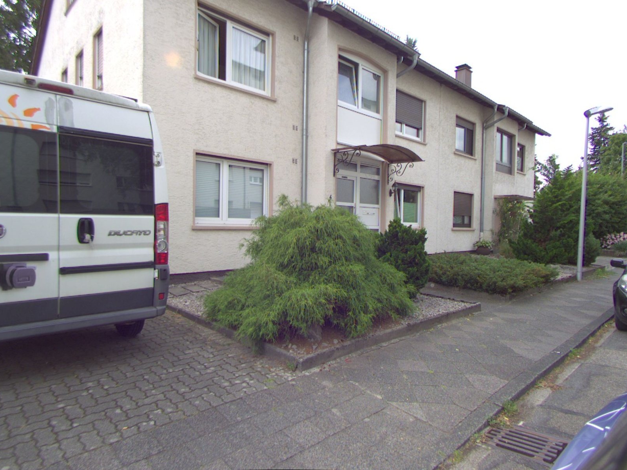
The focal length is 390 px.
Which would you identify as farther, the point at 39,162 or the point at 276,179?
the point at 276,179

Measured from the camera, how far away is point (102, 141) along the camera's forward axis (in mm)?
3426

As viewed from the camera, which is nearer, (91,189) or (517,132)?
(91,189)

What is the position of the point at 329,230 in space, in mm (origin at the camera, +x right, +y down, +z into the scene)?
(184, -50, 4665)

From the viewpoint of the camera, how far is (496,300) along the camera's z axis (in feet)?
24.8

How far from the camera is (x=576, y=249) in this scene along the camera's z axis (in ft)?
44.6

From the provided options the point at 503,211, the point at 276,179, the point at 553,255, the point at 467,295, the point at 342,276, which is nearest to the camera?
the point at 342,276

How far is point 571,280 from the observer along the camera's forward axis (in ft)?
35.1

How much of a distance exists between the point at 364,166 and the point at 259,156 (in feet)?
11.8

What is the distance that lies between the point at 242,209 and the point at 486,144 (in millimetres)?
12310

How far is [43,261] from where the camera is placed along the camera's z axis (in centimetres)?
317

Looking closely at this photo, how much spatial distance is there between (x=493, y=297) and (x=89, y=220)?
727 cm

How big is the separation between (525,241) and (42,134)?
42.4 feet

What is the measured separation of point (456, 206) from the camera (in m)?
15.0

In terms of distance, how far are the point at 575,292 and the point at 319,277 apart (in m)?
7.34

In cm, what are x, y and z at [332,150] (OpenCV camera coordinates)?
(43, -186, 890)

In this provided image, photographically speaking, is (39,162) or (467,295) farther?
(467,295)

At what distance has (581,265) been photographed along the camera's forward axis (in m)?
11.3

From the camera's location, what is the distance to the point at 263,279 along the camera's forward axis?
436cm

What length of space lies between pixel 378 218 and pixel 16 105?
8.58m

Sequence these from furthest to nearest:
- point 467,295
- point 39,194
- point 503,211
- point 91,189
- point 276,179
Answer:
point 503,211 > point 276,179 > point 467,295 > point 91,189 > point 39,194

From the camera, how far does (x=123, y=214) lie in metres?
3.59

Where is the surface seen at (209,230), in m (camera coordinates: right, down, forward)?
(-2.03, -0.08, 7.47)
